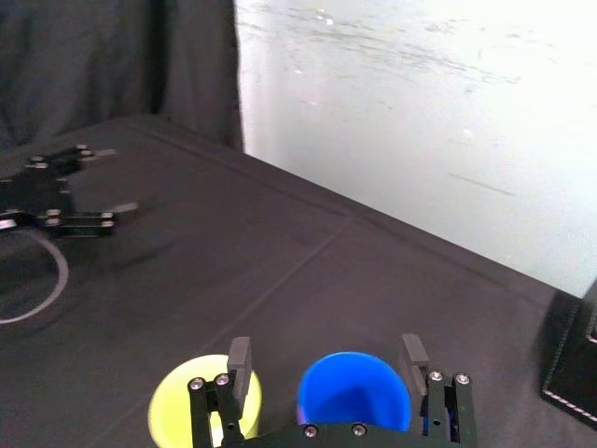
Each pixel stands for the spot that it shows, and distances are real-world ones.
Straight-line distance, the spot at (110,373) to the spot at (488,301): 38.4 cm.
From the viewpoint of this photo, the spot at (63,35) is 66.0 cm away.
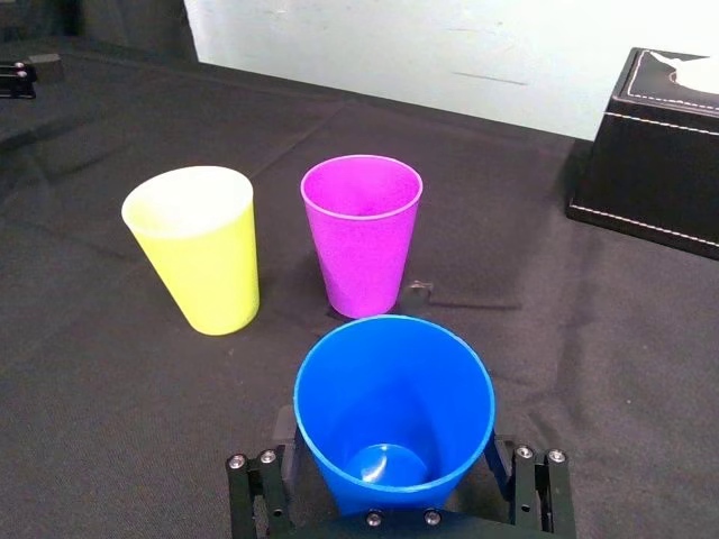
Straight-line distance, the spot at (78,510) to the spot at (566,113): 74.7 cm.
From the viewpoint of this photo, the spot at (219,241) is 21.1 cm away.
